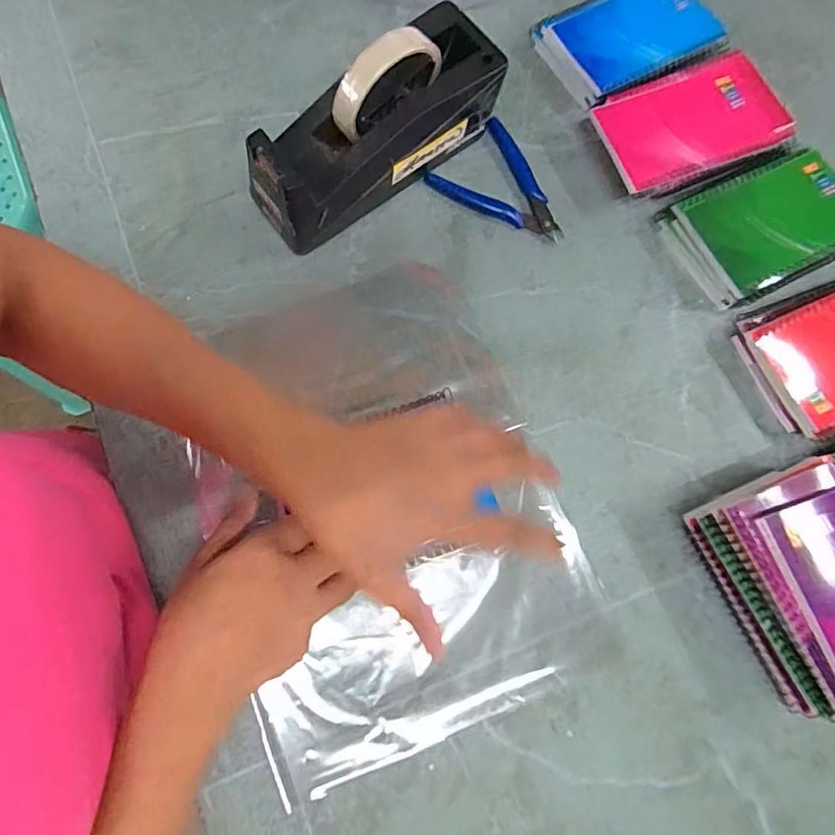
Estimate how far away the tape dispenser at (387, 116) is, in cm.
43.4
